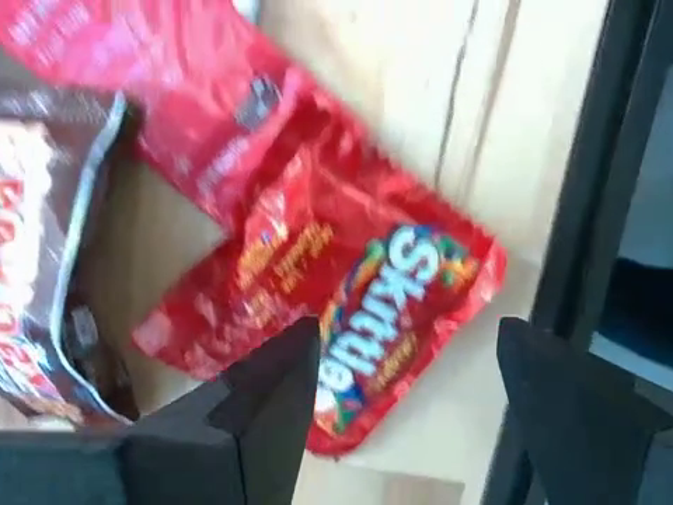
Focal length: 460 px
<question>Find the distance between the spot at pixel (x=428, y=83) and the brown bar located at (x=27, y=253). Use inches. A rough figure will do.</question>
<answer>4 inches</answer>
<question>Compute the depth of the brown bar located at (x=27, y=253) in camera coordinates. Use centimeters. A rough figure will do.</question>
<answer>12 centimeters</answer>
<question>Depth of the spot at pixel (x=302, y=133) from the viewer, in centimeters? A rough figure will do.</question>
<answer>12 centimeters</answer>
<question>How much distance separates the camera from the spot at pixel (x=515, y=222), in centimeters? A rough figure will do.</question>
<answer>13 centimeters</answer>
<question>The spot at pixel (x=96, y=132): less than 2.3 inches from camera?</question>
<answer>no</answer>
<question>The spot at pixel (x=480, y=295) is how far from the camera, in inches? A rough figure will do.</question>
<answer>5 inches</answer>
